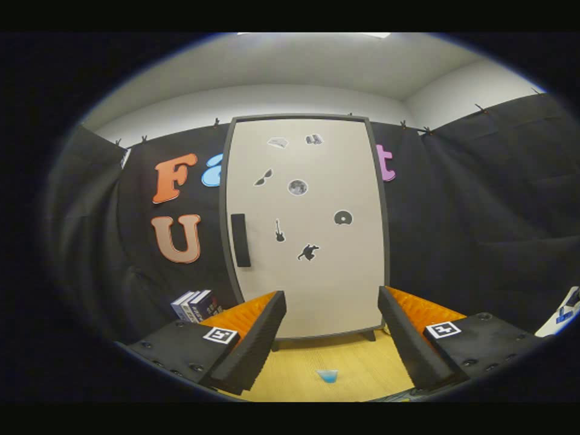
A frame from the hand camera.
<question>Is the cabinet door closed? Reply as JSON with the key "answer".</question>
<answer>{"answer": "yes"}</answer>
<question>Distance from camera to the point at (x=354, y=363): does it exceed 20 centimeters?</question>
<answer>Yes</answer>
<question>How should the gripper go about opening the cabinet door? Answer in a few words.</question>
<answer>Pull gently by its handle</answer>
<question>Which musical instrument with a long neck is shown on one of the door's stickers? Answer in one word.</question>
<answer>Guitar</answer>
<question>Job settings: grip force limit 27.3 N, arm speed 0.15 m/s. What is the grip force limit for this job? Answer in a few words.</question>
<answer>27.3 N</answer>
